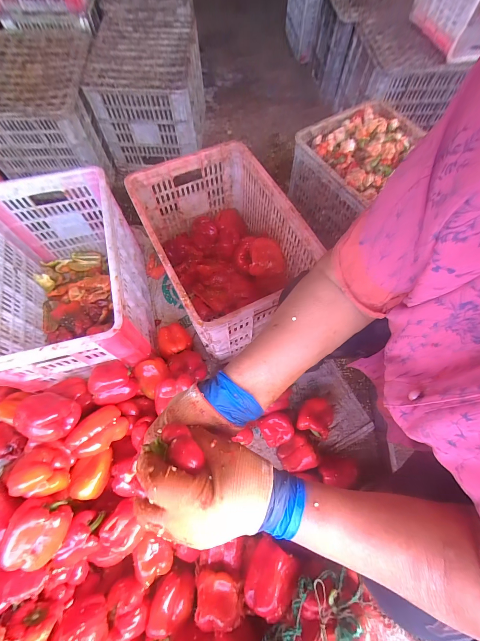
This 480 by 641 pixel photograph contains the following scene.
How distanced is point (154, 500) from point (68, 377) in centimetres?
60.1

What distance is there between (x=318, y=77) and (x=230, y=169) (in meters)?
1.004

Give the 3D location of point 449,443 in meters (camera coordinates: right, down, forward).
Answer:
(0.171, 0.102, 0.198)

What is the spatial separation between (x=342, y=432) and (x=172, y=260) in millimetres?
784

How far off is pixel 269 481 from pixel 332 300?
200mm

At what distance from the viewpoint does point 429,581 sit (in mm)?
188

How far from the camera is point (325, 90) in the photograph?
1.390m

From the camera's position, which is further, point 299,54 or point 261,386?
point 299,54

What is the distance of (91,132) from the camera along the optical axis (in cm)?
101.6

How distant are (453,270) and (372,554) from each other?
0.241 meters

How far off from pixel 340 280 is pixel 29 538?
664 millimetres

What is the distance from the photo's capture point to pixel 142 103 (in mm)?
953

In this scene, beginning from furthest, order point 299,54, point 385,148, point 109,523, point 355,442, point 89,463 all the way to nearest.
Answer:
point 299,54 → point 385,148 → point 355,442 → point 89,463 → point 109,523

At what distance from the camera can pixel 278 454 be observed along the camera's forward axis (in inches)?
26.70

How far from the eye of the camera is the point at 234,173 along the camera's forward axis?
88.6cm

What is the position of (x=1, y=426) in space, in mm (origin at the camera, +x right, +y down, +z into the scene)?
(-592, 271, 651)

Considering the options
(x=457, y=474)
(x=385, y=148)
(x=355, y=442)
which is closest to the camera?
(x=457, y=474)

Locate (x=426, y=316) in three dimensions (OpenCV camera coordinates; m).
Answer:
(0.155, 0.000, 0.214)

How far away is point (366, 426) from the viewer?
0.720 meters

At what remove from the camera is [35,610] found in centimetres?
44.4

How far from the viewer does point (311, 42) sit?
153.4 centimetres

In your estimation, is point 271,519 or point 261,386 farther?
point 261,386

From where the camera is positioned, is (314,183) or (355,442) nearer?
(355,442)
